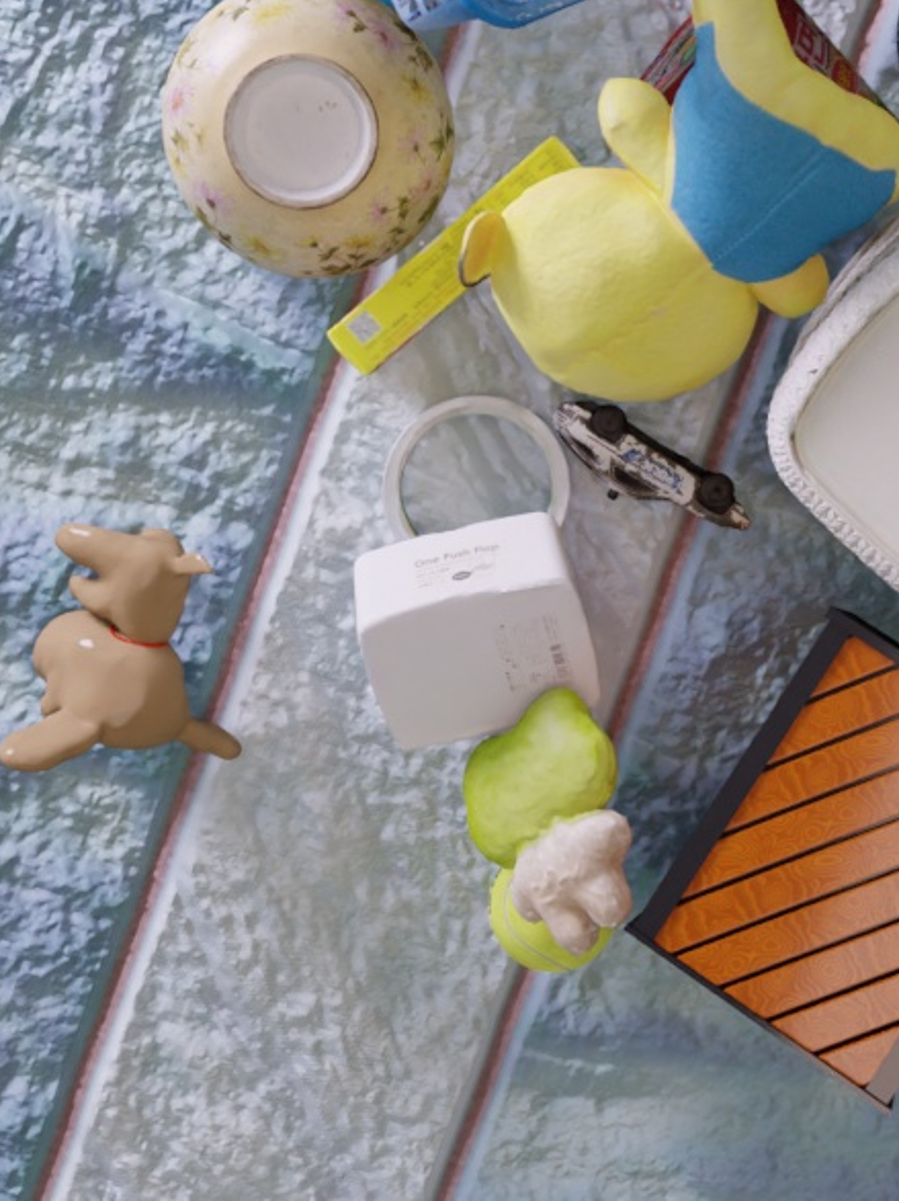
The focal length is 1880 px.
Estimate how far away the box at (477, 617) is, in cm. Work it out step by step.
Edge pixels: (362, 660), (580, 603)
Physical span ≈ 11.1 cm
Span in pixels = √((580 − 362)² + (660 − 603)²) = 225 px
Distance from the camera = focal length × physical span / span in pixels = 1880 × 11.1 / 225 = 92.7 cm
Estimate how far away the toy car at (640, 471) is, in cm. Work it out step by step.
Edge pixels: (555, 408), (747, 529)
Physical span ≈ 11.3 cm
Span in pixels = √((747 − 555)² + (529 − 408)²) = 227 px
Distance from the camera = focal length × physical span / span in pixels = 1880 × 11.3 / 227 = 93.6 cm
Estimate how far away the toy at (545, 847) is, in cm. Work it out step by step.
Edge pixels: (532, 703), (577, 968)
Physical span ≈ 12.7 cm
Span in pixels = √((577 − 532)² + (968 − 703)²) = 269 px
Distance from the camera = focal length × physical span / span in pixels = 1880 × 12.7 / 269 = 88.8 cm
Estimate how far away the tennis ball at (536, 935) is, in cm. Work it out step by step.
Edge pixels: (490, 884), (603, 950)
Physical span ≈ 6.6 cm
Span in pixels = √((603 − 490)² + (950 − 884)²) = 131 px
Distance from the camera = focal length × physical span / span in pixels = 1880 × 6.6 / 131 = 94.7 cm
